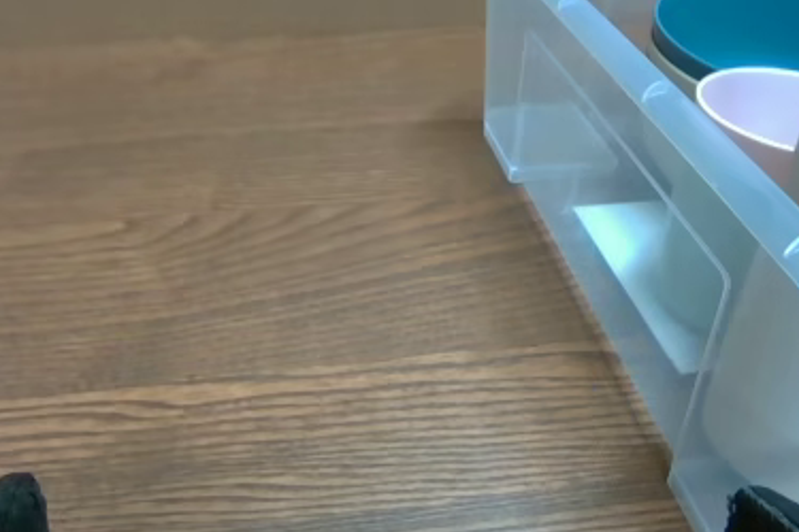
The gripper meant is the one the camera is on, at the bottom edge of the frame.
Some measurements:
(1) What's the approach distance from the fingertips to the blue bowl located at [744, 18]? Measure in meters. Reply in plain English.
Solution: For the fingertips to be even with the blue bowl located at [744, 18], the arm must advance 0.380 meters.
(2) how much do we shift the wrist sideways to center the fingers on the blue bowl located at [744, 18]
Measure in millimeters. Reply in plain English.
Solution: In the left-right direction, the blue bowl located at [744, 18] is displaced from the claw by 218 millimeters to the right.
